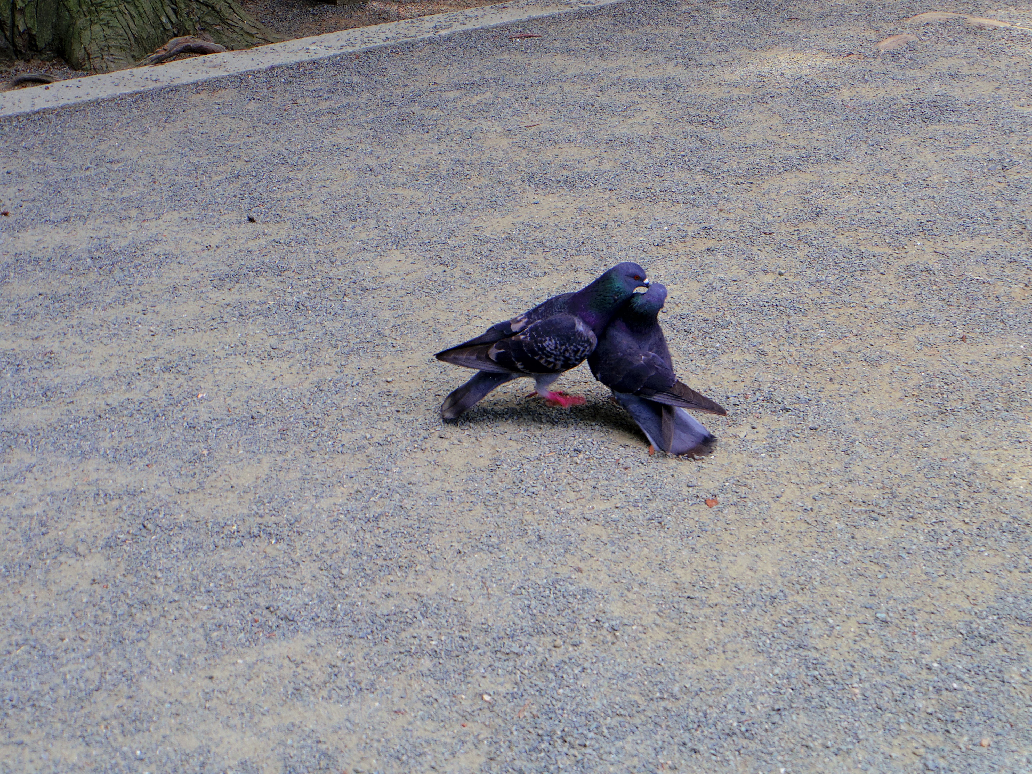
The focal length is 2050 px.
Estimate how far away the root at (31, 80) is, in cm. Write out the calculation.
Edges: (8, 85), (60, 80)
True size ~ 10.8 cm
Size in the image = sqrt((60 - 8)**2 + (85 - 80)**2) = 52 px
Distance = focal length * true size / size in the image = 2050 * 10.8 / 52 = 425.8 cm
